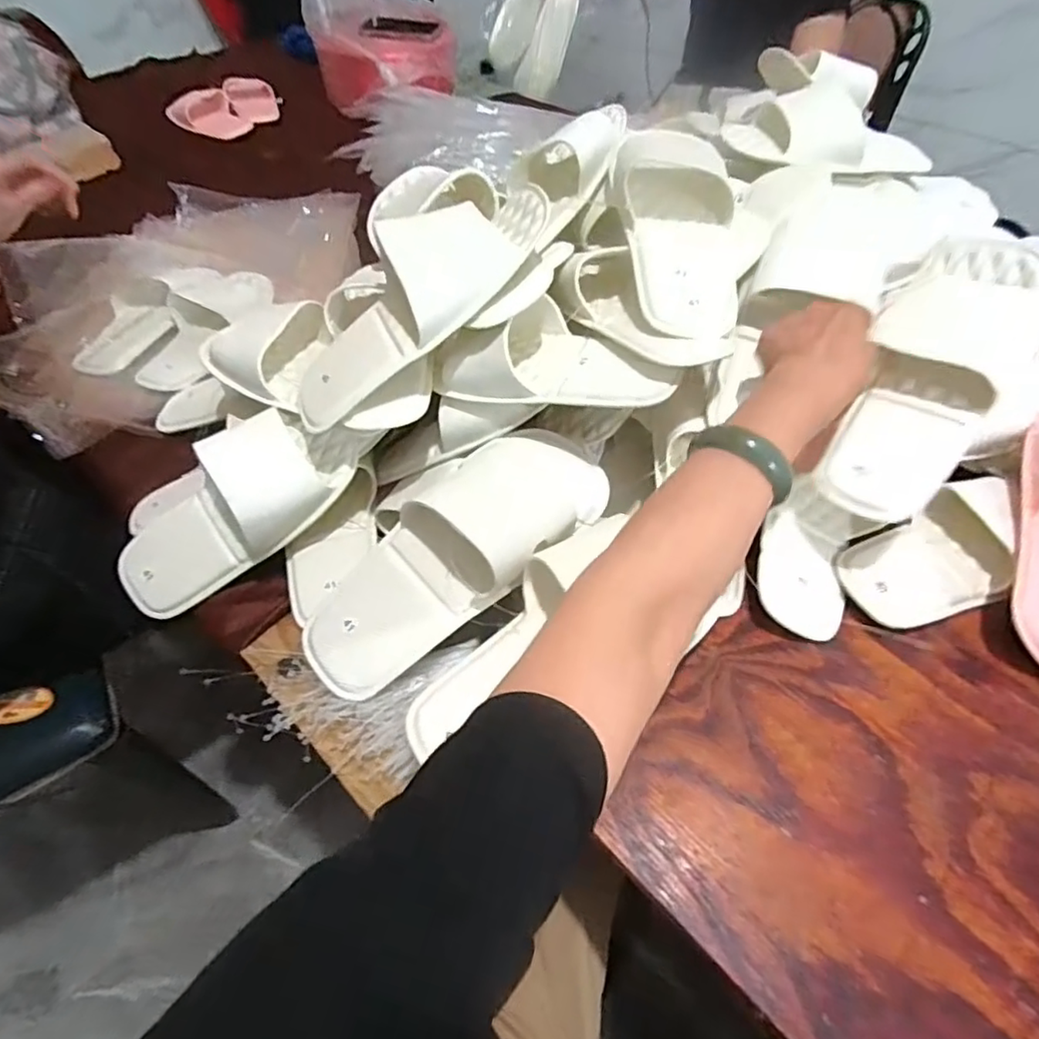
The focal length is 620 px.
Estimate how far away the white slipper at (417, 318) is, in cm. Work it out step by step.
Edge pixels: (298, 393), (546, 197)
True size across the line of sight ≈ 25.4 cm
Apparent size = √((546 − 298)² + (393 − 197)²) = 316 px
Depth = focal length × true size / apparent size = 620 × 25.4 / 316 = 49.8 cm
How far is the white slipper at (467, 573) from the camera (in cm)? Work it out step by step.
Edge pixels: (307, 662), (577, 454)
True size across the line of sight ≈ 27.2 cm
Apparent size = √((577 − 307)² + (662 − 454)²) = 341 px
Depth = focal length × true size / apparent size = 620 × 27.2 / 341 = 49.5 cm
